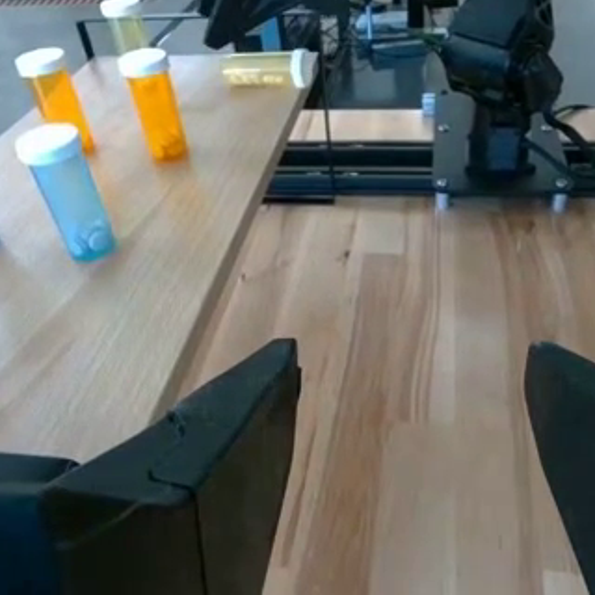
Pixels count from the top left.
The yellow bottle at x=144, y=64 lies roughly 11.3 inches from the fingertips.
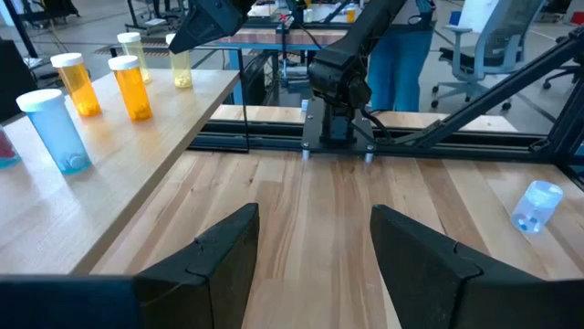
The yellow medicine bottle at x=124, y=64 lies roughly 10.5 inches from the fingertips.
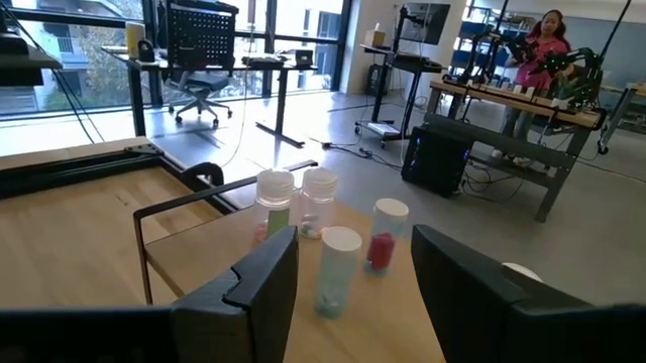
The white cap at x=319, y=177 lies roughly 7.3 inches from the fingertips.
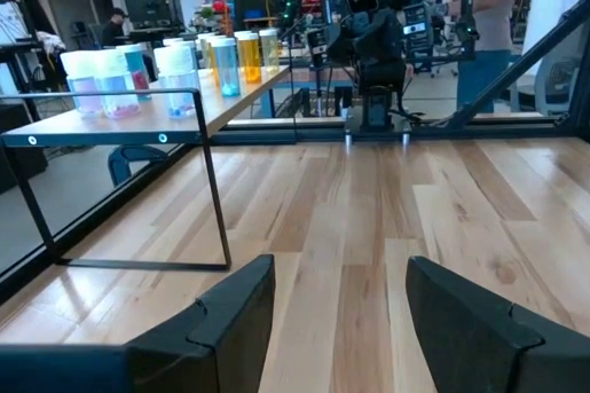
The bottle at x=78, y=64 lies roughly 14.7 inches from the fingertips.
